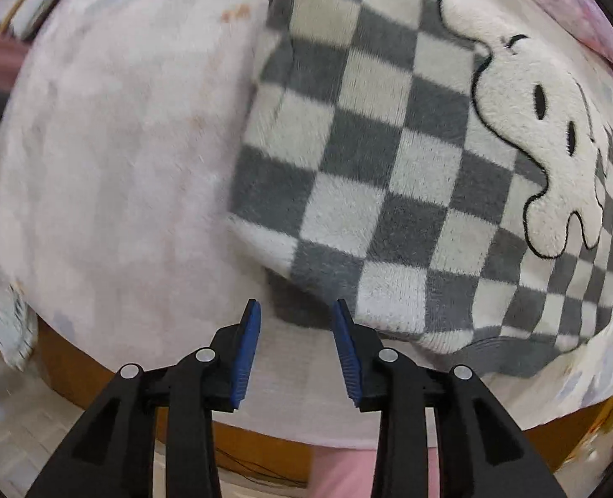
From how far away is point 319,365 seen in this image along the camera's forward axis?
0.195 meters

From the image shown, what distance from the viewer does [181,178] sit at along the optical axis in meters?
0.196

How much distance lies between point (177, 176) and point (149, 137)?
0.185ft

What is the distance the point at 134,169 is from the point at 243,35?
0.543ft

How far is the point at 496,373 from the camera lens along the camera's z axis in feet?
0.590

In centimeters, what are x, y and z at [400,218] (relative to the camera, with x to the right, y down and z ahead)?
(6.2, -2.0, 16.1)

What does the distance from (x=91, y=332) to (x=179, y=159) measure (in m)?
0.249

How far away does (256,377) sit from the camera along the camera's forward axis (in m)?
0.202

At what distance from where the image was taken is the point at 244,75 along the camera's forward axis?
0.587ft

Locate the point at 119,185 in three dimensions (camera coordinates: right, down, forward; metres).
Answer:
(-0.186, -0.063, 0.201)

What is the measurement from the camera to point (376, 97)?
14.7cm

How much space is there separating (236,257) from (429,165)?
0.516 ft

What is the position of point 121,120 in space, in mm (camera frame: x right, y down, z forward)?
(-192, -134, 191)

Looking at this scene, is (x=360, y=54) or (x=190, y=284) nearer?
(x=360, y=54)

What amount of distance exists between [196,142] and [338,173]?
0.126 metres

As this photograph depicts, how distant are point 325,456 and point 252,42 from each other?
0.422 metres

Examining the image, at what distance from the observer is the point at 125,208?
0.204 meters

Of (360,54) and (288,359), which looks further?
(288,359)

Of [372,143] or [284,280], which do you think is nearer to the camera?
[372,143]

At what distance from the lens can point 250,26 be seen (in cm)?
17.0

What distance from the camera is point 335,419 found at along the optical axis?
0.206 m
